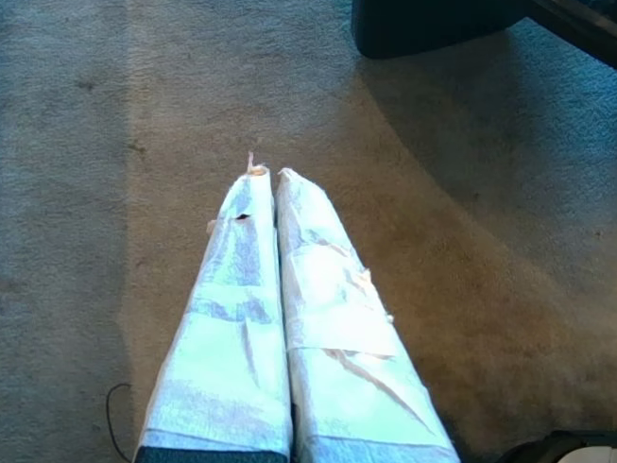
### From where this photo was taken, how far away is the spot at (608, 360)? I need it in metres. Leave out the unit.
0.717

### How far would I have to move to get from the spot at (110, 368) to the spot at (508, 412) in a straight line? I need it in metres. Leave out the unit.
0.428

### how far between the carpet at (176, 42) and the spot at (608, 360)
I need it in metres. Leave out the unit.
0.627

